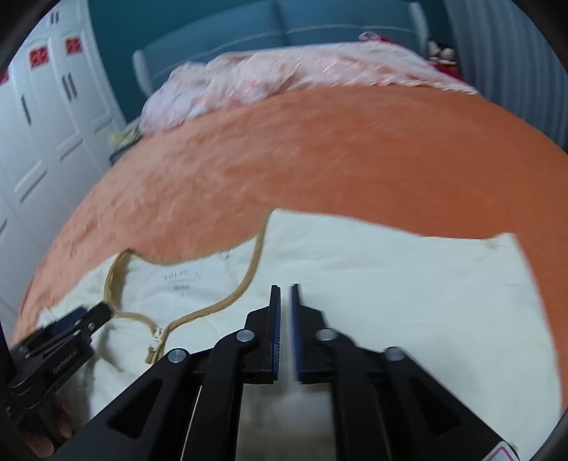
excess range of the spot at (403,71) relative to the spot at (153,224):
406 millimeters
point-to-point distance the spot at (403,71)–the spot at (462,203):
947 millimeters
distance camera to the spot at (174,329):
132 millimeters
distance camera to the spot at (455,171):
214 millimeters
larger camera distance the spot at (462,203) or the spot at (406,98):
the spot at (406,98)
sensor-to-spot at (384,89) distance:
615 millimeters
